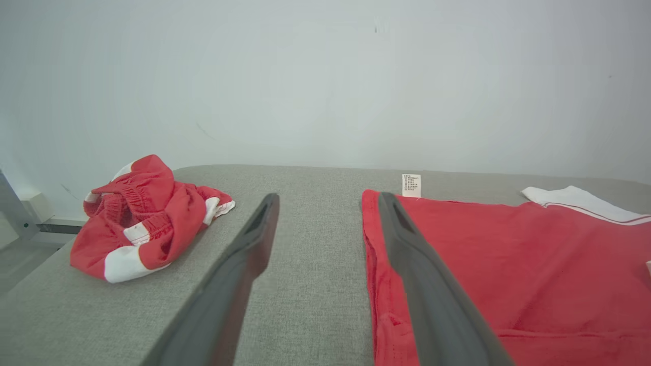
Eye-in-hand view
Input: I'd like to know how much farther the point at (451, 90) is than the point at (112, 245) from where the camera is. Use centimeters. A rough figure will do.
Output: 31
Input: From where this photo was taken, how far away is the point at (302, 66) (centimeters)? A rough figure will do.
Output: 55
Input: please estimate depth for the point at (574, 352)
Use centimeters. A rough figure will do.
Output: 17
